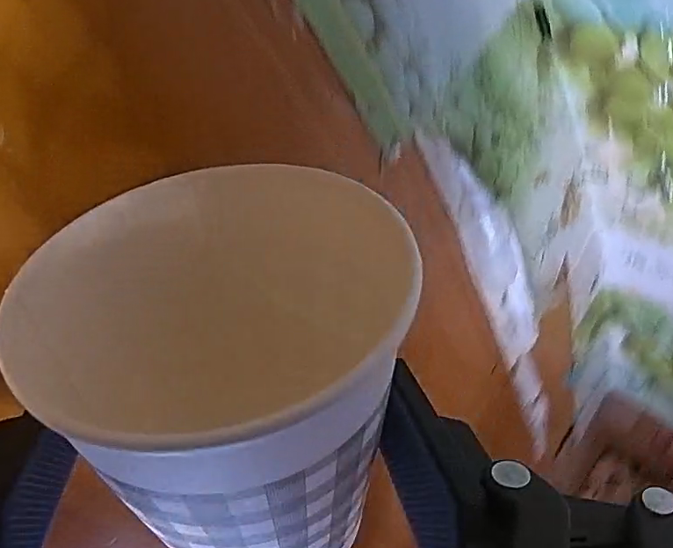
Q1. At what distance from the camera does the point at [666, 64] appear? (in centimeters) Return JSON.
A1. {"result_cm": 18.2}

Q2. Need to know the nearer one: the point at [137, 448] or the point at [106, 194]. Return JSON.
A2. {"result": "point at [137, 448]"}

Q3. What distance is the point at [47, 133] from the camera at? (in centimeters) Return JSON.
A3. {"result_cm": 9.9}

